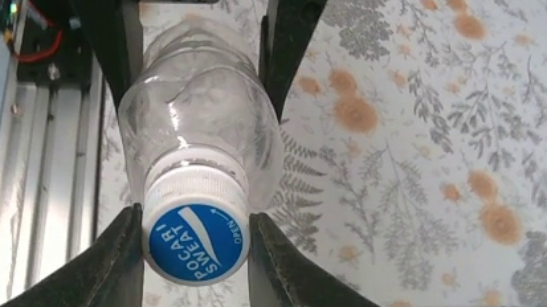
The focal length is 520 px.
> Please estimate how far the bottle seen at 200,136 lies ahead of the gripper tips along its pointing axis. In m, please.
0.028
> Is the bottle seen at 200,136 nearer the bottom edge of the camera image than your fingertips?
no
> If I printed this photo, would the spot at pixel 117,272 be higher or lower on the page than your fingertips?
lower
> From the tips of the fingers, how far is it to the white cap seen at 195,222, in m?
0.016
